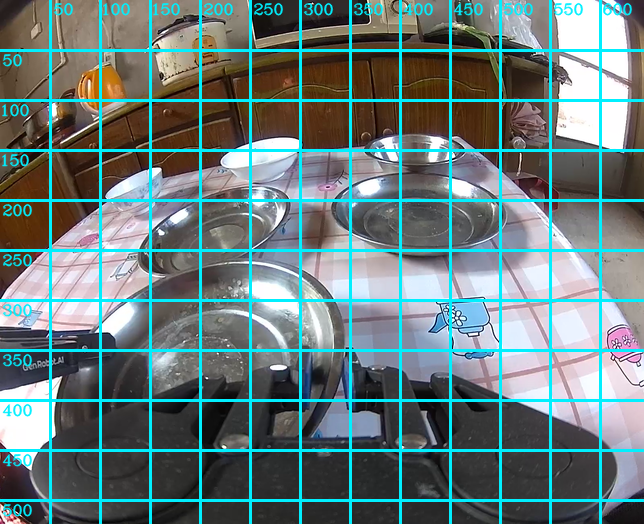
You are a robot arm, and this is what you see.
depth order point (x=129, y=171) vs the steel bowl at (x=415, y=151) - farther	Point (x=129, y=171)
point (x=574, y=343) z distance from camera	18.6 cm
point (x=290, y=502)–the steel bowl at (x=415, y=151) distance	55.9 cm
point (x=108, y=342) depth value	16.9 cm
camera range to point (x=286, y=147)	54.4 cm
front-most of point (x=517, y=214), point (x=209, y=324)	Point (x=209, y=324)
